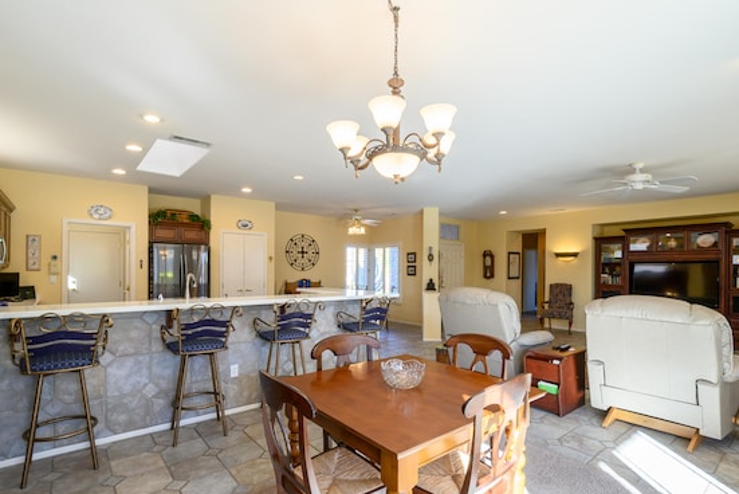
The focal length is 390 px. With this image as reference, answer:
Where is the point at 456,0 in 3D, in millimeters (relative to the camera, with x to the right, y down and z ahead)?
(417, -1171, 1876)

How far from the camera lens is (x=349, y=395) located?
1.86 meters

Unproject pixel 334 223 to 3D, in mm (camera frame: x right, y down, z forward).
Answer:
(-825, -547, 9230)

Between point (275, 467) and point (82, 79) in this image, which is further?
point (82, 79)

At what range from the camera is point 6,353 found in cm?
266

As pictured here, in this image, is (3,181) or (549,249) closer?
(3,181)

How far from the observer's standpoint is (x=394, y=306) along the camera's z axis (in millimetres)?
9286

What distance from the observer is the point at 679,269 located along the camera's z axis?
673 cm

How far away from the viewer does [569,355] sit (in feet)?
11.9

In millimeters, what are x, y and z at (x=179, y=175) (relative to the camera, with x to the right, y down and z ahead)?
(-2592, -970, 5334)

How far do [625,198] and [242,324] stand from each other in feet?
21.7

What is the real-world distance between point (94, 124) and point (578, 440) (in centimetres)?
491

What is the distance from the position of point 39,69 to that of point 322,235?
6651 mm

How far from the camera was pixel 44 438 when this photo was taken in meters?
2.58

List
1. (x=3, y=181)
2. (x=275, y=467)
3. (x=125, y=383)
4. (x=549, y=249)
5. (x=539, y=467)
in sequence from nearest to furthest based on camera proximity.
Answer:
(x=275, y=467) → (x=539, y=467) → (x=125, y=383) → (x=3, y=181) → (x=549, y=249)

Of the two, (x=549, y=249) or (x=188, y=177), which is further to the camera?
(x=549, y=249)

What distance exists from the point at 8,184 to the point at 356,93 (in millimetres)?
5213

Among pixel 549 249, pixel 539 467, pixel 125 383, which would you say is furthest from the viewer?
pixel 549 249

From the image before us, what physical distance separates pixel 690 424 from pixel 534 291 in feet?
27.2

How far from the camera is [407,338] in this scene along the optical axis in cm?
719

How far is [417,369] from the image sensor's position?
78.6 inches

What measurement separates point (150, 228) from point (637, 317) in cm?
648

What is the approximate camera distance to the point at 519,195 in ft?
21.5
